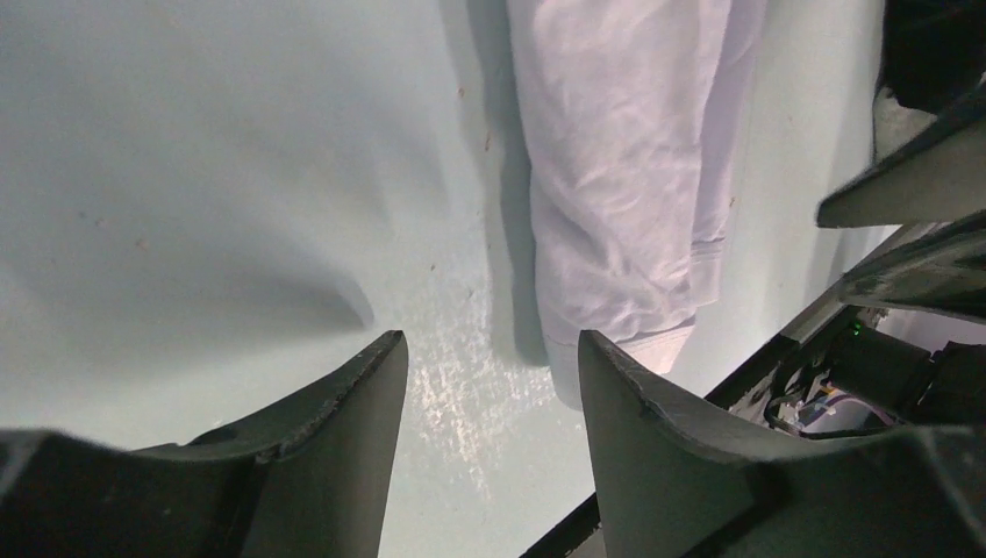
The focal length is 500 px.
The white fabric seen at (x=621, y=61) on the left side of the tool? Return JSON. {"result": false}
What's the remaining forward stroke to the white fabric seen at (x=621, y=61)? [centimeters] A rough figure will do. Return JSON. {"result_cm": 6}
